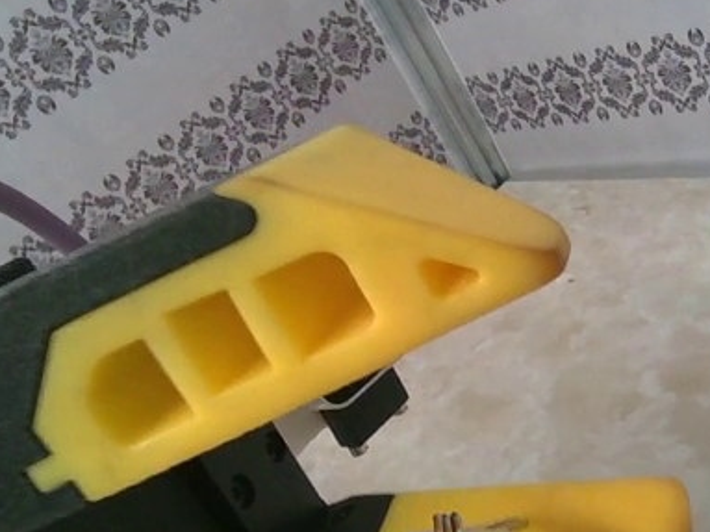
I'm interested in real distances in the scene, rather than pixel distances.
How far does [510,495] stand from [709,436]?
0.306 metres

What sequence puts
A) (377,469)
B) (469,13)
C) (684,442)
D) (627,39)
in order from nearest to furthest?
(684,442) < (377,469) < (627,39) < (469,13)

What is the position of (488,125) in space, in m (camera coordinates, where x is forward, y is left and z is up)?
(0.813, -0.150, 0.156)

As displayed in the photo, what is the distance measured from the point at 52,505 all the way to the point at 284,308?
35 millimetres

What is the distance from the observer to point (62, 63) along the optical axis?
63.7cm

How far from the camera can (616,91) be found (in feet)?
2.121

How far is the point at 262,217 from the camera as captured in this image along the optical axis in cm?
7.9

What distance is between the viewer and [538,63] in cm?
69.7

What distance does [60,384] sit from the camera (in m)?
0.082

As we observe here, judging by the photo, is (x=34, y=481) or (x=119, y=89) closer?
(x=34, y=481)

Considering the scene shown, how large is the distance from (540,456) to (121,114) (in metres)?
0.461

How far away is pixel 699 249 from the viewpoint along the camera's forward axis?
501 millimetres

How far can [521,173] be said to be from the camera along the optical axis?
0.821 meters

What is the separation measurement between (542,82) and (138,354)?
68.3 centimetres

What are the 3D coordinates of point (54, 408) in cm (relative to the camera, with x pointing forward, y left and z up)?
(8.2, 3.2, -1.6)

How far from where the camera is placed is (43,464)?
0.084 m

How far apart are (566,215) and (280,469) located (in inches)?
21.70

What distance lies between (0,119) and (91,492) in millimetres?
605

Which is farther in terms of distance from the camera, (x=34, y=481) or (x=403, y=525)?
(x=403, y=525)

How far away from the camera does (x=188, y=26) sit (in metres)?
0.686

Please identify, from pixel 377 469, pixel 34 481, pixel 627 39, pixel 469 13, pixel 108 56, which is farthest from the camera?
pixel 469 13

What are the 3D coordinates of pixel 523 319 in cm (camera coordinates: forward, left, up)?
(55.8, -13.2, -4.2)

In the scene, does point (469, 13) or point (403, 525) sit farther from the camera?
point (469, 13)
